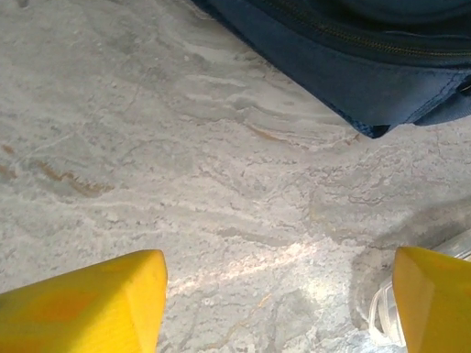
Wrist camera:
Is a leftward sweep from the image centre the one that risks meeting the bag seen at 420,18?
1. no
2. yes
1
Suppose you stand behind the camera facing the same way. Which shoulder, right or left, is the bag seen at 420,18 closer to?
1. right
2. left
1
